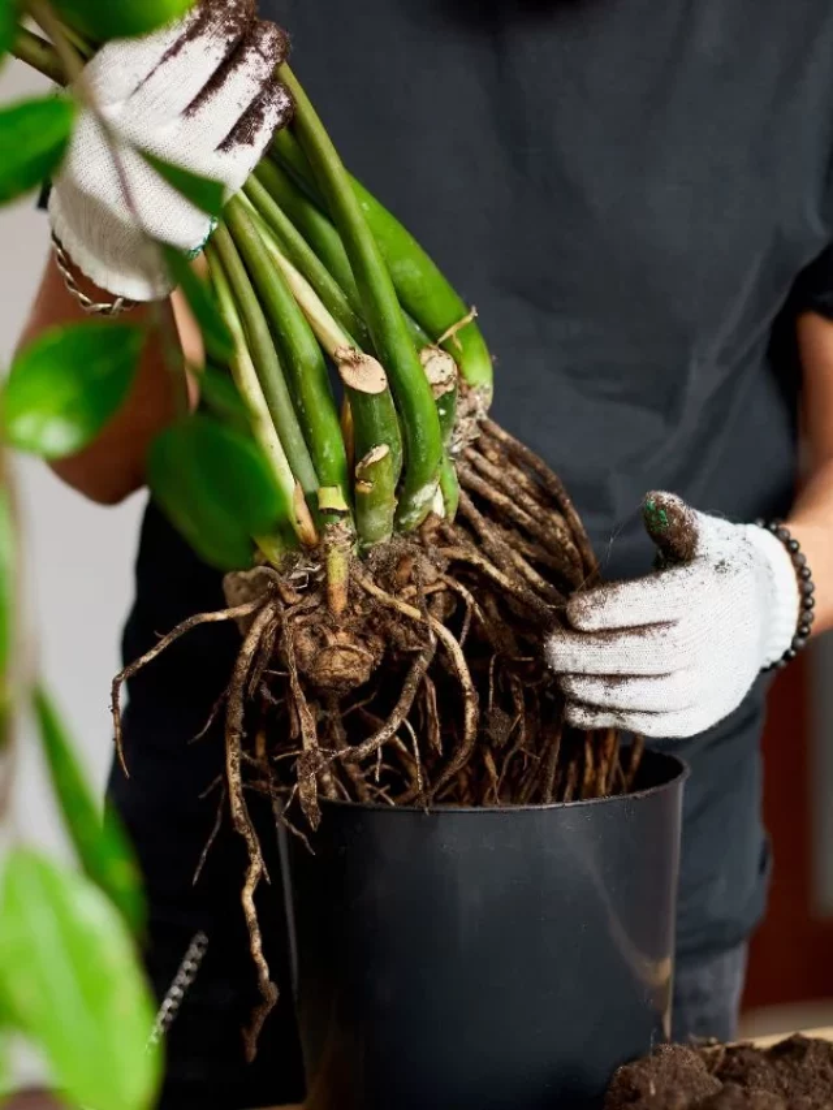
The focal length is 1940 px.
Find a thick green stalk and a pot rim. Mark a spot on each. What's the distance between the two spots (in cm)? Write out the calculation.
Thick green stalk: pixel (376, 315), depth ≈ 104.3 cm
Pot rim: pixel (539, 808), depth ≈ 98.9 cm
Offset in the image plane ≈ 27.2 cm
Depth offset = 104.3 − 98.9 = 5.4 cm
Straight-line distance = √(offset in the image plane² + depth offset²) = √(27.2² + 5.4²) = 27.7 cm
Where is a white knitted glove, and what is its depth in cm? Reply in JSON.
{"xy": [680, 629], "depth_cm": 111.8}
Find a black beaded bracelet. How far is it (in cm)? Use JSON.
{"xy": [802, 590], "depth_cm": 123.2}
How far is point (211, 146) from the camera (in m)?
1.006
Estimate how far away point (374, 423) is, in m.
1.054
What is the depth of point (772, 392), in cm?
148.2
